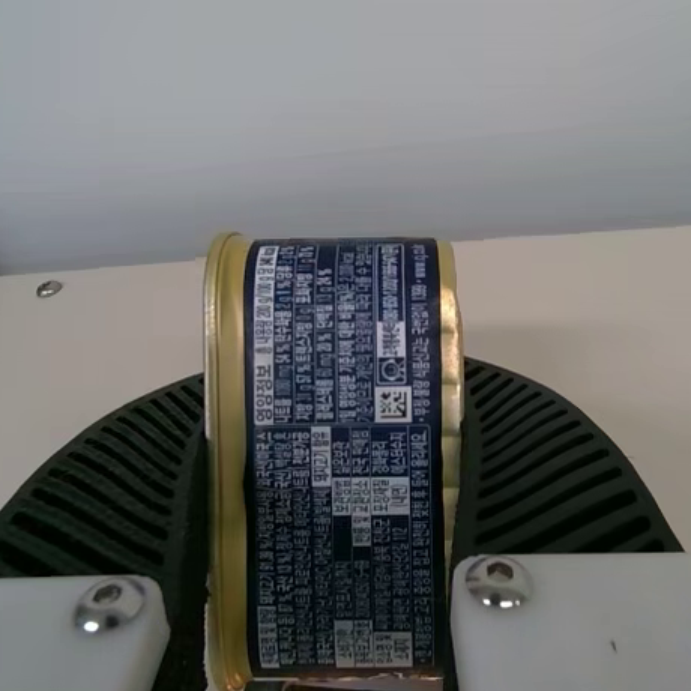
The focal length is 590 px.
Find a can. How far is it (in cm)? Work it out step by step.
Location: (335, 356)
Opposite edges: (334, 241), (334, 676)
Size in the image = 676 − 241 = 435 px
True size ≈ 7.7 cm
Distance = focal length × true size / size in the image = 590 × 7.7 / 435 = 10.4 cm
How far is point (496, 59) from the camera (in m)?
0.27
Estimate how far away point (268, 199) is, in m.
0.34
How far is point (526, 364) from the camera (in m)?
0.21
